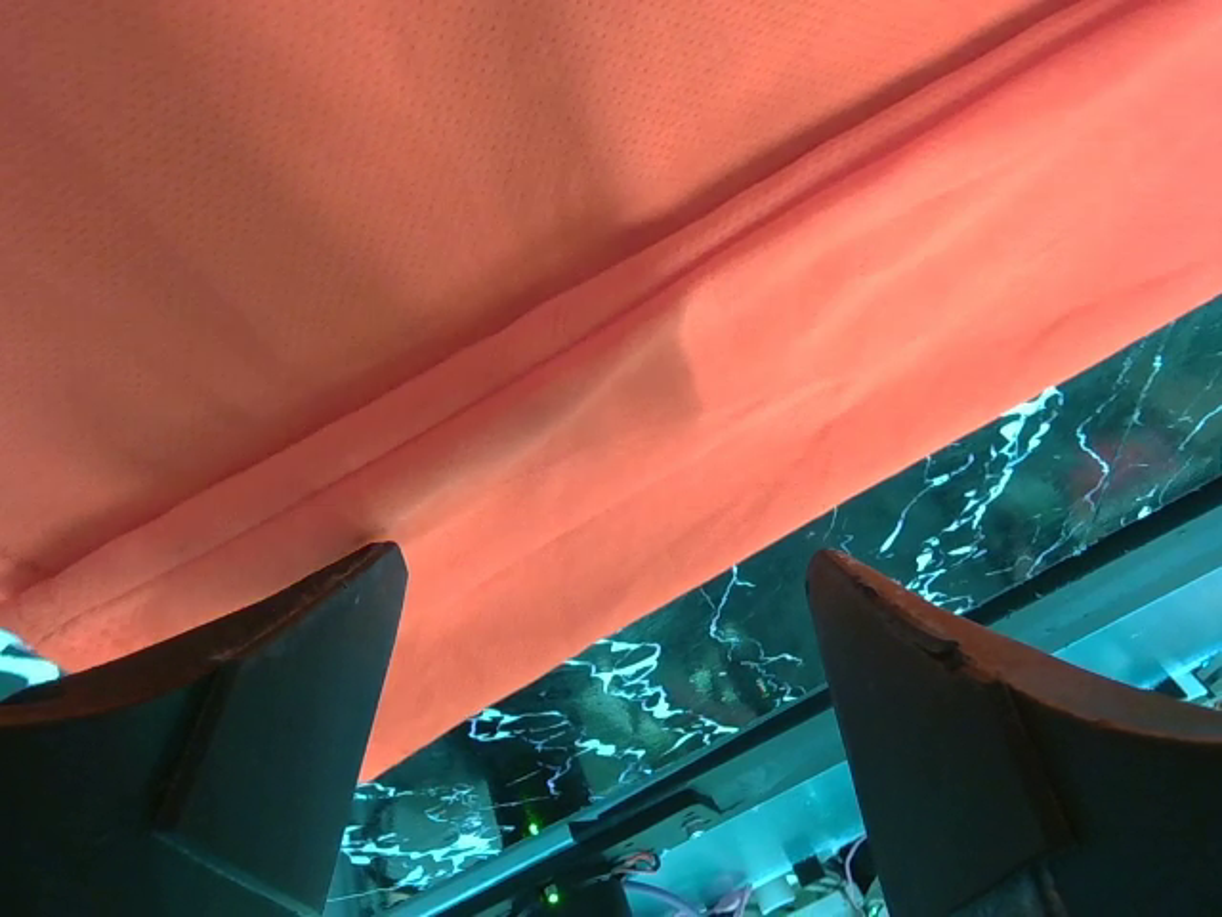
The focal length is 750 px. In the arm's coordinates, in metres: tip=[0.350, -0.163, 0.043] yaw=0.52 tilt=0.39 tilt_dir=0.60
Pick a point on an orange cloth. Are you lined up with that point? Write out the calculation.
Orange cloth: at (554, 295)
Going straight down, the gripper lands at: (560, 469)
Offset right in the image ≈ 0.002 m
Offset up in the image ≈ 0.045 m
Image right, in the arm's axes = (cos(yaw), sin(yaw)) = (cos(0.52), sin(0.52)) = (0.868, 0.497)
Image up, in the arm's axes = (-sin(yaw), cos(yaw)) = (-0.497, 0.868)
Move = offset right × image right + offset up × image up = 0.002 × (0.868, 0.497) + 0.045 × (-0.497, 0.868) = (-0.021, 0.040) m
New position = tip + move = (0.350, -0.163) + (-0.021, 0.040) = (0.329, -0.123) m
Length of the move = √((-0.021)² + 0.040²) = 0.045 m
Lined up (within 0.02 m)? 0.045 ≥ 0.02, so no
